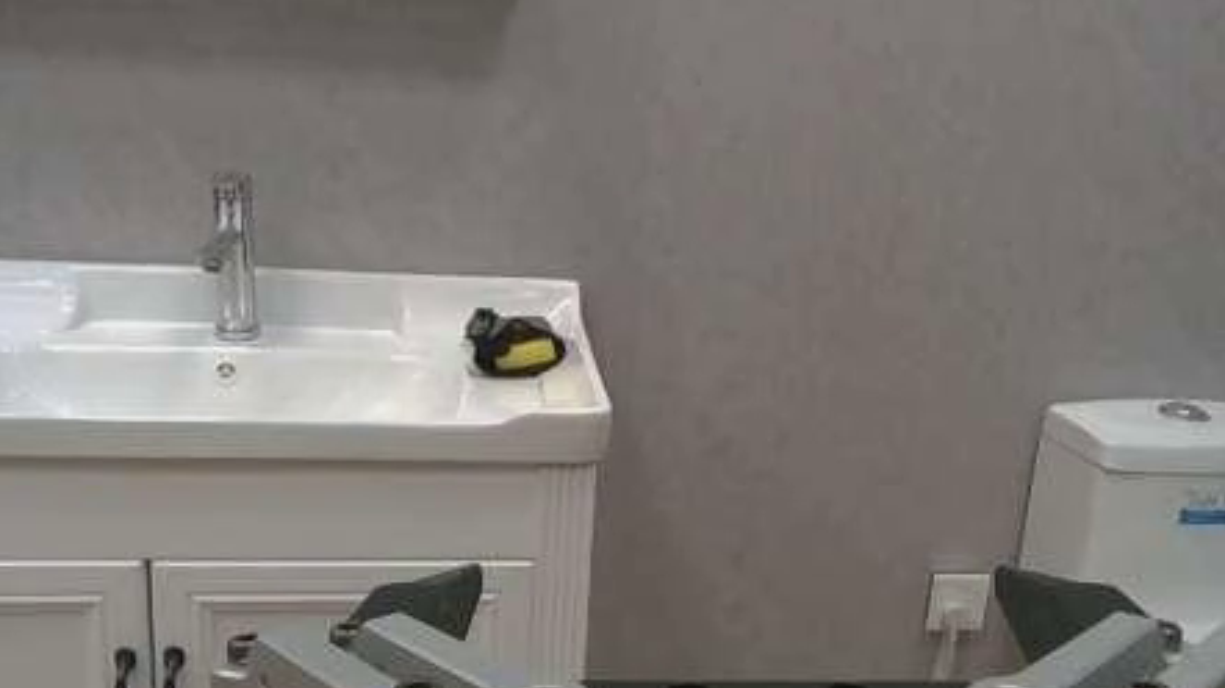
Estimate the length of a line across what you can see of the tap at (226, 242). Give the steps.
Real size ≈ 19.5 cm
Edge pixels: (223, 173), (232, 339)
Size in pixels = √((232 − 223)² + (339 − 173)²) = 166 px
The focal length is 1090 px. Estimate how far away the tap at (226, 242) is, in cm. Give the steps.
Distance from the camera = focal length × real size / size in pixels = 1090 × 19.5 / 166 = 128.0 cm
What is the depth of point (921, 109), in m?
1.435
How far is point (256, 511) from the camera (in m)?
0.933
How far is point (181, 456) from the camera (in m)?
0.904
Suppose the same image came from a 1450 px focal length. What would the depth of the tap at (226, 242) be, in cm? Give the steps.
Distance from the camera = focal length × real size / size in pixels = 1450 × 19.5 / 166 = 170.3 cm
